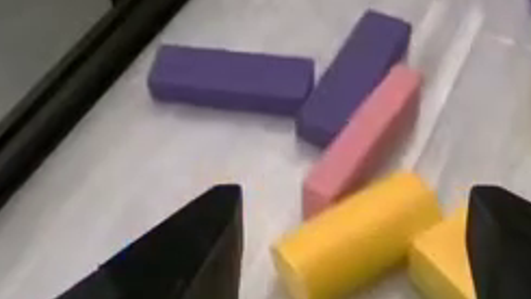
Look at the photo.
If your eyes travel up the frame, which of the pink bar at x=382, y=120 or the yellow bar at x=343, y=248 is the final one they meet?
the pink bar
Treating the picture as a map oriented with south at the top, which is further south: the pink bar at x=382, y=120 or the purple bar at x=378, y=42?
the purple bar
Suppose a robot must pull the pink bar at x=382, y=120, not push it, so it lines up with the image centre. Which side of the pink bar at x=382, y=120 should the gripper hold, right or left?
left
If the pink bar at x=382, y=120 were slid straight up to the top edge of the photo, would it still be in the right half?
yes
